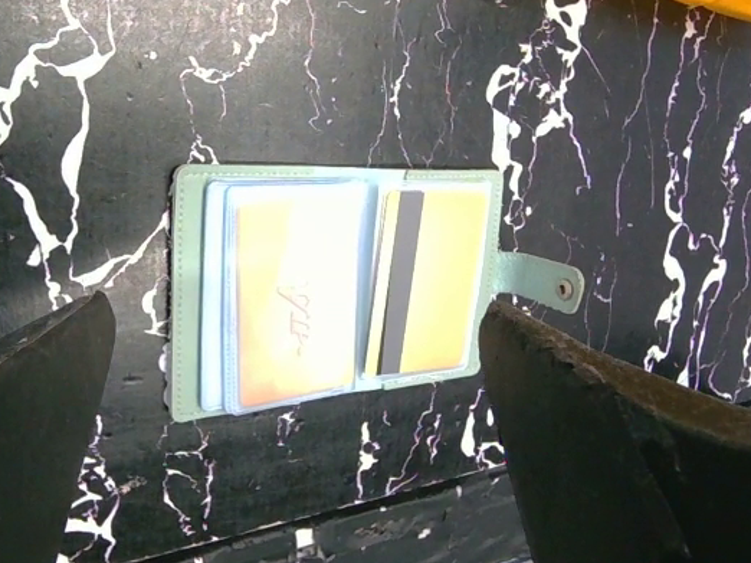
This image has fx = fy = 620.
**To grasp the card holder at x=344, y=269, what opening width is needed? Measure in mm. Answer in a sentence.**
The card holder at x=344, y=269 is approximately 101 mm in width.

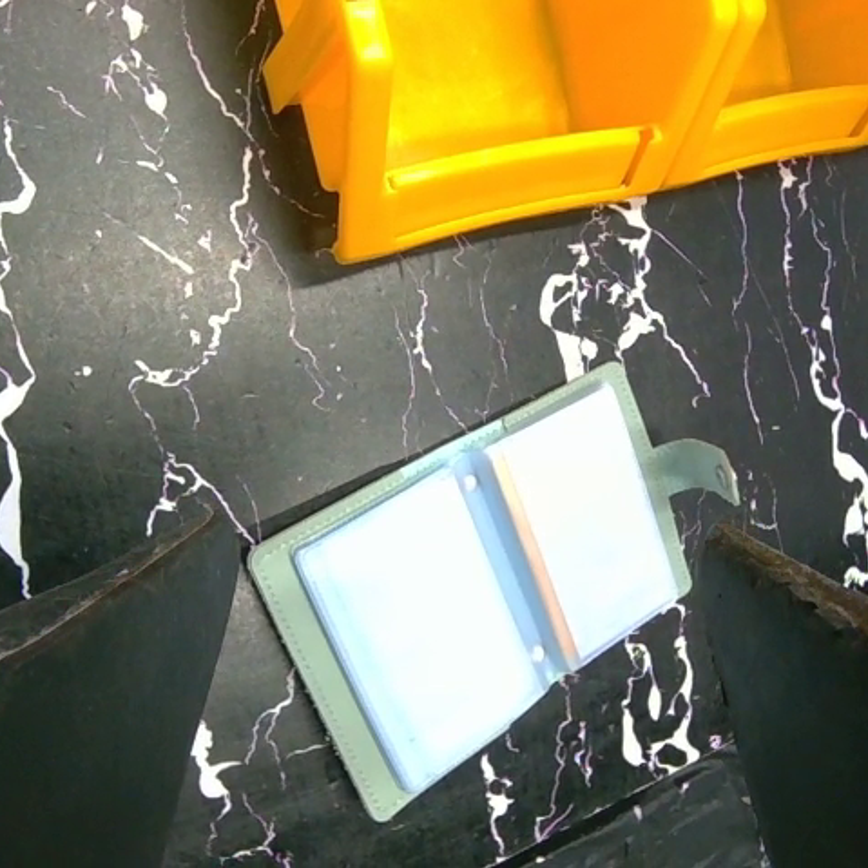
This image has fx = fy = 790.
**To grasp the sage-green bifold card holder, what opening width is needed? Measure in mm. Answer in a sentence.**
The sage-green bifold card holder is approximately 98 mm in width.

